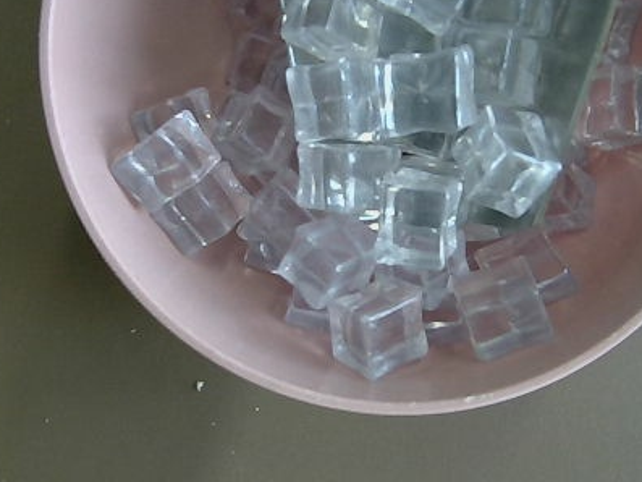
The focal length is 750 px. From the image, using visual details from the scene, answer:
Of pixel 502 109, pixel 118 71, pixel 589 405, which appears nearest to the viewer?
pixel 502 109

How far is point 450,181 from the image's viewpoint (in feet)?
0.710

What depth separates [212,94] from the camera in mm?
287

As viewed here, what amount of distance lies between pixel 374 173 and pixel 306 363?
6.1 centimetres

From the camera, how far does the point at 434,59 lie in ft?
0.680

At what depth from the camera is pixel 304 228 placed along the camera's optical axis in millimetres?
225

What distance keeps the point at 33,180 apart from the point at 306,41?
0.485 feet

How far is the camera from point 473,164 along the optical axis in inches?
8.41

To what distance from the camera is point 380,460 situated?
0.308 m

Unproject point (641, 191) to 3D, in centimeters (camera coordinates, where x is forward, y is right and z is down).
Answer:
(24.6, 10.5, -1.6)

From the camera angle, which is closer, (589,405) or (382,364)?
(382,364)

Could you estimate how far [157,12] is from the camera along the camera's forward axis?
0.838 feet

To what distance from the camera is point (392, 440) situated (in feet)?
1.009

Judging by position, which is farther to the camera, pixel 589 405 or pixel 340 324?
pixel 589 405

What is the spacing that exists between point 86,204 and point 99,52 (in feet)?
0.175

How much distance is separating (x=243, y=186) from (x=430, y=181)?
0.068 meters

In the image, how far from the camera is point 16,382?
309 millimetres

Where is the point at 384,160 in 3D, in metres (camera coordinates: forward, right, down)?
(0.220, 0.019, -0.024)

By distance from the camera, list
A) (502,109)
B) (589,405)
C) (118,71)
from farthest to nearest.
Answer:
(589,405) → (118,71) → (502,109)

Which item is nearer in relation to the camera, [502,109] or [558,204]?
[502,109]

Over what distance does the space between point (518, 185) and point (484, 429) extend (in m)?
0.134

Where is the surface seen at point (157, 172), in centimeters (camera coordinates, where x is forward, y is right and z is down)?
(23.7, -5.2, -2.2)

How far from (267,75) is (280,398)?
131mm
